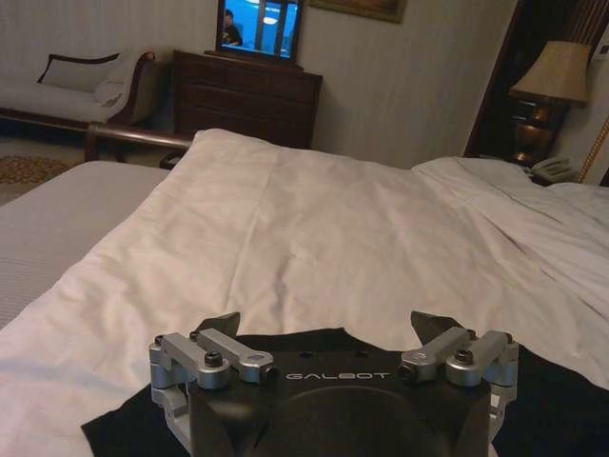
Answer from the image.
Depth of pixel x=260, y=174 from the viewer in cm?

That's 122.9cm.

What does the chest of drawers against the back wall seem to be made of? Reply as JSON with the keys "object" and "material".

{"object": "chest of drawers", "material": "wood"}

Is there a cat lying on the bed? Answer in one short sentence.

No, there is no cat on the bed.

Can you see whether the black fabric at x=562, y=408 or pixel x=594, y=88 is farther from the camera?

Pixel x=594, y=88, I'd say.

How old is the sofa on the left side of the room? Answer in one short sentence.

The photo can't show how old the sofa is.

